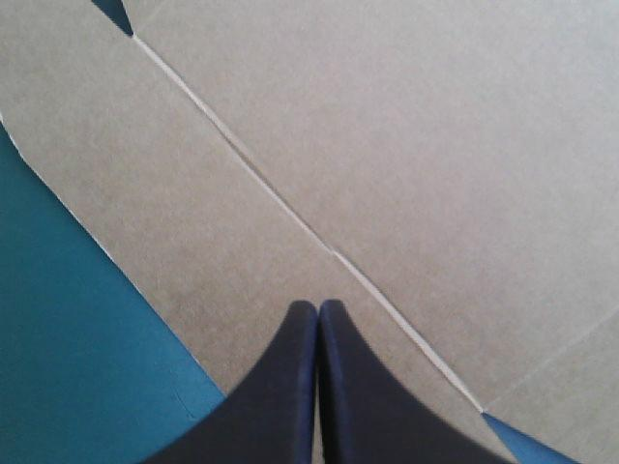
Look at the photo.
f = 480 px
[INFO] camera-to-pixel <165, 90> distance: 286 mm
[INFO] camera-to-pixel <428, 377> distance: 255 mm
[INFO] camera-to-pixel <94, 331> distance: 260 mm
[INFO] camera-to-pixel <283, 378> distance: 83 mm
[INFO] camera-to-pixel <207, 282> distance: 267 mm
